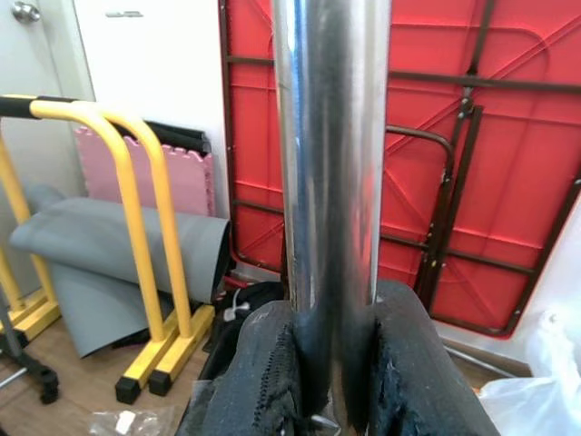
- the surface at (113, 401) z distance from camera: 40 in
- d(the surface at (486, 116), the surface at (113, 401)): 47 in
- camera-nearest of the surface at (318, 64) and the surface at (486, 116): the surface at (318, 64)
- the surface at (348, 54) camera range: 4 in
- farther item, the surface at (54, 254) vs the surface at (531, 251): the surface at (54, 254)
